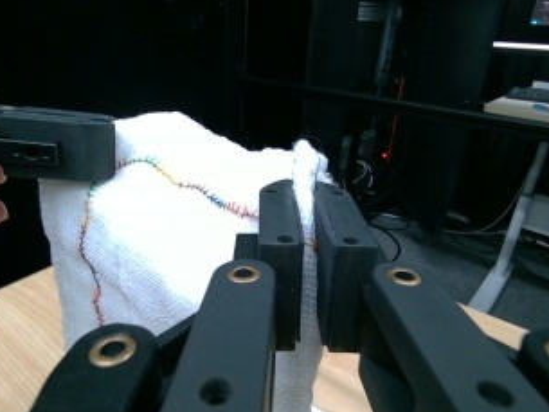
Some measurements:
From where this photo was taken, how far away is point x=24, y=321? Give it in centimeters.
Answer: I'd estimate 45.9 centimeters.
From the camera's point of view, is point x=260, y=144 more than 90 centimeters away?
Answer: Yes
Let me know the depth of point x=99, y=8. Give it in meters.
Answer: 1.069 meters from the camera.
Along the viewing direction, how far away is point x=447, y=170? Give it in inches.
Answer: Roughly 60.5 inches.
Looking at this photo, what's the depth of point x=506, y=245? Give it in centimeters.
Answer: It's about 152.2 centimeters away.
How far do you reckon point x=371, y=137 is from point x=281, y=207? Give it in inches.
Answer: Approximately 77.8 inches.
